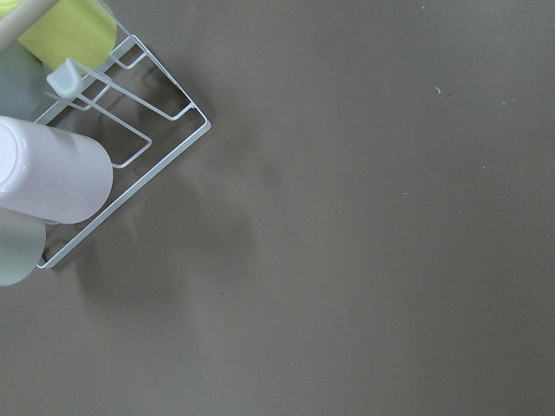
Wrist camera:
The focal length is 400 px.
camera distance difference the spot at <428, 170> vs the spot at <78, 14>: 7 cm
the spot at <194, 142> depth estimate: 42 cm
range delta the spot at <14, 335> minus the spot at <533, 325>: 7 cm
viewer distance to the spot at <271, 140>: 41 cm
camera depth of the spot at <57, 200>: 29 cm
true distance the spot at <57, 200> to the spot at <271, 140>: 20 cm
